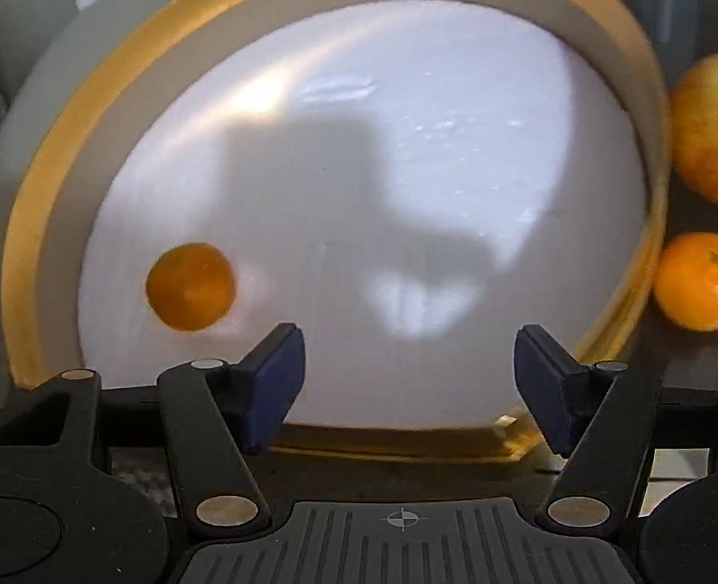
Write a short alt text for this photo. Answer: An open robotic gripper above a gold-rimmed round container holding one small orange fruit.
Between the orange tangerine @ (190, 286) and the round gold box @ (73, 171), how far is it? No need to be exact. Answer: 0.14 m
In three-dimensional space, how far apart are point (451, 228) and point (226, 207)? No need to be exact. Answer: 0.14 m
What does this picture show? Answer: It shows a black gripper reaching over a round container with an orange fruit in it, with more fruit just outside to the right.
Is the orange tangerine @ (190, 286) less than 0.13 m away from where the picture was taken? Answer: no
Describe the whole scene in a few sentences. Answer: A black gripper with two dark blue fingertips is open over a round, gold-rimmed container with a pale bottom. A small orange fruit sits inside the container, on the left, and two more orange-coloured fruits are partly visible outside it on the right. Bright light and a dark shadow fall across the container's bottom.
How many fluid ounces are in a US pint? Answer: 16 US fluid ounces
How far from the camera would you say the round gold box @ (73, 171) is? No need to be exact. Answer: 0.35 m
